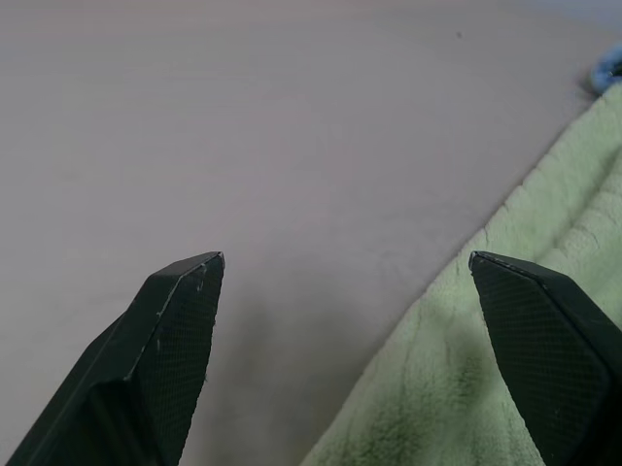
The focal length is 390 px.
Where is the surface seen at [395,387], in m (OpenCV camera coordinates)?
(0.024, 0.044, 0.109)

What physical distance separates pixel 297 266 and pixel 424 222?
7.8cm

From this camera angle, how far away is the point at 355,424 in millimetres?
103

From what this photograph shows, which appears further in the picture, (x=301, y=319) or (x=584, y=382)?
(x=301, y=319)

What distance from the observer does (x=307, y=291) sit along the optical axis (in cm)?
16.6

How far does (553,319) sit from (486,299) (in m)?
0.03

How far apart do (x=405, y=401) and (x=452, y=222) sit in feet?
0.42

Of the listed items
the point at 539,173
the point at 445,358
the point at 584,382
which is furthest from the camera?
the point at 539,173

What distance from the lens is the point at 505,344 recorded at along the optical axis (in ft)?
0.29

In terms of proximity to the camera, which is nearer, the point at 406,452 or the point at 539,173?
the point at 406,452

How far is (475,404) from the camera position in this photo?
0.11 meters

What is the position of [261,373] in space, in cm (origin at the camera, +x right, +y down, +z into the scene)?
(-1.7, 4.9, 13.4)

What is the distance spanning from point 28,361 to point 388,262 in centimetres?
15.0

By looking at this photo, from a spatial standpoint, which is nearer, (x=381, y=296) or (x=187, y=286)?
(x=187, y=286)

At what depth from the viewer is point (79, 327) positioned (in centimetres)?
14.5

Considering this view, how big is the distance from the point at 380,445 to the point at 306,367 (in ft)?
0.14

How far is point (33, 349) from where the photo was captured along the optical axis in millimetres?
137

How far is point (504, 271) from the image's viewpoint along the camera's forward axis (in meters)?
0.09

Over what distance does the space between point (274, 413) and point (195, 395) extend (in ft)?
0.15

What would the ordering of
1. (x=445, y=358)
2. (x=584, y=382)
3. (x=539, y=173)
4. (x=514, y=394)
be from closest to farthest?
(x=584, y=382) → (x=514, y=394) → (x=445, y=358) → (x=539, y=173)

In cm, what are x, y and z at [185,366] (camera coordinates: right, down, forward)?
(-2.5, 2.6, 7.5)

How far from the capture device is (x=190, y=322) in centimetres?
7.9

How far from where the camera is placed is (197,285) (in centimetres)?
8.5
